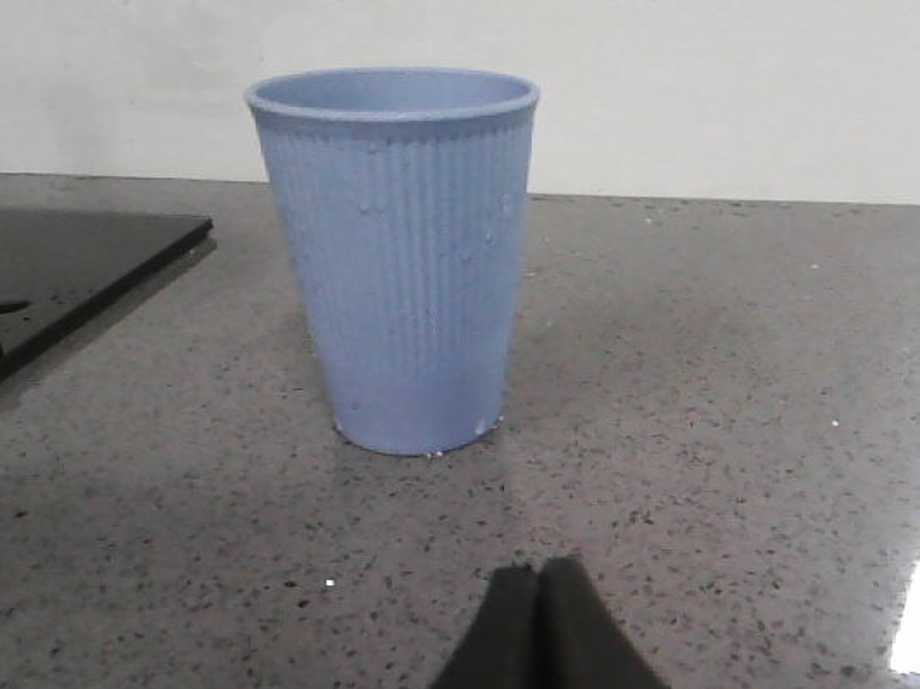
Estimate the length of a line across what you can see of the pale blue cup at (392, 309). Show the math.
Real span ≈ 12.7 cm
Edges: (392, 69), (392, 455)
Apparent span = 455 - 69 = 386 px
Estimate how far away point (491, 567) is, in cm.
22.4
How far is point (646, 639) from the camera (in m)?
0.203
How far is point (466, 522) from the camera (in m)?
0.241
